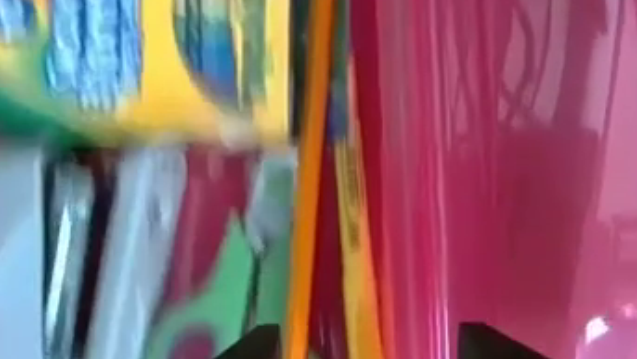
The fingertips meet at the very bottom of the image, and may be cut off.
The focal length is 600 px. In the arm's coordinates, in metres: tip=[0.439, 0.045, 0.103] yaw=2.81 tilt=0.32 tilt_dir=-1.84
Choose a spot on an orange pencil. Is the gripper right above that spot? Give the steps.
Orange pencil: at (309, 170)
Going straight down, the gripper lands at: (358, 290)
Offset right in the picture ≈ -0.017 m
Offset up in the picture ≈ 0.039 m
Picture right, in the arm's axes = (cos(yaw), sin(yaw)) = (cos(2.81), sin(2.81)) = (-0.946, 0.326)
Picture up, in the arm's axes = (-sin(yaw), cos(yaw)) = (-0.326, -0.946)
Move = offset right × picture right + offset up × picture up = -0.017 × (-0.946, 0.326) + 0.039 × (-0.326, -0.946) = (0.003, -0.042) m
Goal = tip + move = (0.439, 0.045) + (0.003, -0.042) = (0.442, 0.003) m
Length of the move = √(0.003² + (-0.042)²) = 0.042 m
Lined up (within 0.02 m)? 0.042 ≥ 0.02, so no
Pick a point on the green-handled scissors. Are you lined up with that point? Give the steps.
Green-handled scissors: at (216, 332)
Going straight down, the gripper lands at: (358, 290)
Offset right in the picture ≈ -0.048 m
Offset up in the picture ≈ -0.015 m
Picture right, in the arm's axes = (cos(yaw), sin(yaw)) = (cos(2.81), sin(2.81)) = (-0.946, 0.326)
Picture up, in the arm's axes = (-sin(yaw), cos(yaw)) = (-0.326, -0.946)
Move = offset right × picture right + offset up × picture up = -0.048 × (-0.946, 0.326) + (-0.015) × (-0.326, -0.946) = (0.050, -0.001) m
Goal = tip + move = (0.439, 0.045) + (0.050, -0.001) = (0.489, 0.044) m
Length of the move = √(0.050² + (-0.001)²) = 0.050 m
Lined up (within 0.02 m)? 0.050 ≥ 0.02, so no
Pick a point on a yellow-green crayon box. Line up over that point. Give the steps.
Yellow-green crayon box: at (125, 21)
Going straight down, the gripper lands at: (358, 290)
Offset right in the picture ≈ -0.070 m
Offset up in the picture ≈ 0.081 m
Picture right, in the arm's axes = (cos(yaw), sin(yaw)) = (cos(2.81), sin(2.81)) = (-0.946, 0.326)
Picture up, in the arm's axes = (-sin(yaw), cos(yaw)) = (-0.326, -0.946)
Move = offset right × picture right + offset up × picture up = -0.070 × (-0.946, 0.326) + 0.081 × (-0.326, -0.946) = (0.040, -0.099) m
Goal = tip + move = (0.439, 0.045) + (0.040, -0.099) = (0.479, -0.054) m
Length of the move = √(0.040² + (-0.099)²) = 0.107 m
Lined up already (within 0.02 m)? 0.107 ≥ 0.02, so no
